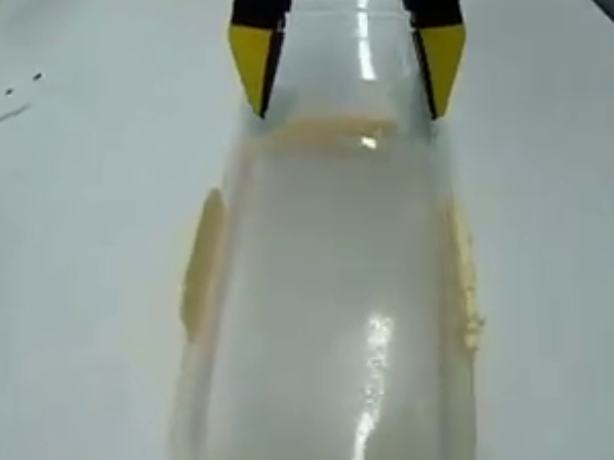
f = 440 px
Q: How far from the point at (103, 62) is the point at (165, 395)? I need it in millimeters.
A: 306 mm.
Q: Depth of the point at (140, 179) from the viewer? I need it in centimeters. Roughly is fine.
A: 23 cm.
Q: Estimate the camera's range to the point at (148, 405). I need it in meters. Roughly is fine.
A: 0.16 m.
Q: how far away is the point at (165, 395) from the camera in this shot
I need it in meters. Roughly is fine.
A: 0.16 m.
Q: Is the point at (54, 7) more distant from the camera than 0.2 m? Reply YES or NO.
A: YES.
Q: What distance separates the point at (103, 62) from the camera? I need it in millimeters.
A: 336 mm.
